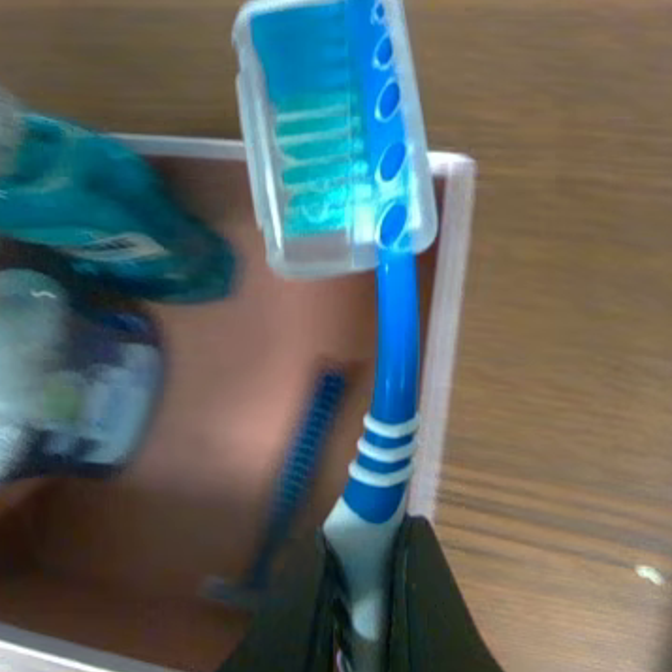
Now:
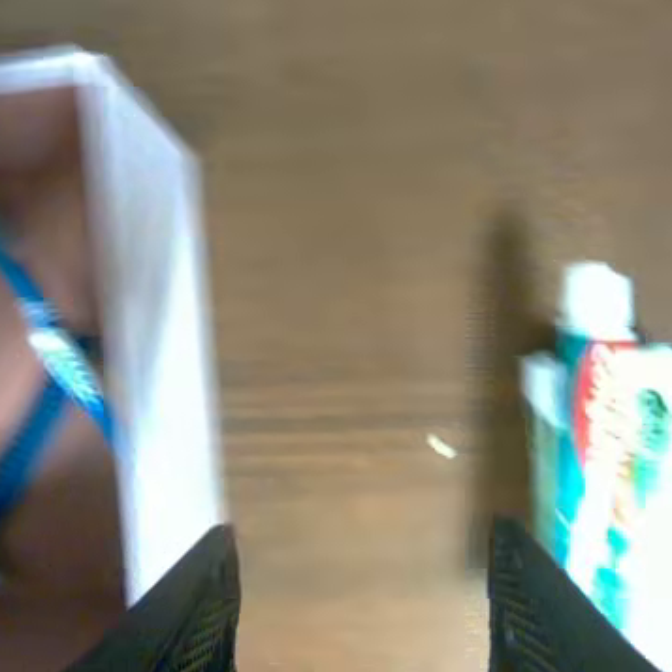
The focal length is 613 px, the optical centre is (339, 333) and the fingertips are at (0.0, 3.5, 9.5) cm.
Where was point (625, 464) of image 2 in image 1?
out of view
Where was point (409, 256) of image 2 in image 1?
[652, 384]
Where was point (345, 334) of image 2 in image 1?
[572, 438]
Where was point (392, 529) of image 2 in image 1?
[582, 639]
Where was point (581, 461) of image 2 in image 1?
out of view
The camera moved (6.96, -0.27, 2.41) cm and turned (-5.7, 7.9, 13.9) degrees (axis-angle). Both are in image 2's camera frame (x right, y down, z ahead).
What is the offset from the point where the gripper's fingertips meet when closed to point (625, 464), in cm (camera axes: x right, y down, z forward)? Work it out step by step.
Same point in image 1: out of view, so can't triangulate
Depth ~ 21.0 cm
Right of the camera = (x - centre x) * depth / focal length = (625 - 339) * 21.0 / 613 = 9.8 cm
Down from the camera = (y - centre y) * depth / focal length = (464 - 333) * 21.0 / 613 = 4.5 cm
From the fingertips = (right, down, depth) - fingertips = (9.8, 4.5, 21.0) - (0.0, 3.5, 9.5) = (9.8, 1.0, 11.5) cm
Between the fingers? no
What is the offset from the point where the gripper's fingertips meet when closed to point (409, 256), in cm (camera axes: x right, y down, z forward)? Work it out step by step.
Same point in image 1: (652, 384)
Lens distortion: small
Corrected for the turn = (652, 384) rotated by (5.7, -7.9, -13.9) degrees = (549, 260)
Shift in x = 549 - 409 = 140 px
Pixels from centre = 549 - 339 = 210 px
Depth = (focal length * move right - pixels from centre * move ahead) / shift = (613 * 6.96 - 210 * 2.41) / 140 = (4266.48 - 506.1) / 140 = 3760.38 / 140 = 26.9 cm
Right of the camera = (x - centre x) * depth / focal length = (409 - 339) * 26.9 / 613 = 3.1 cm
Down from the camera = (y - centre y) * depth / focal length = (256 - 333) * 26.9 / 613 = -3.4 cm
From the fingertips = (right, down, depth) - fingertips = (3.1, -3.4, 26.9) - (0.0, 3.5, 9.5) = (3.1, -6.9, 17.4) cm
Between the fingers? no
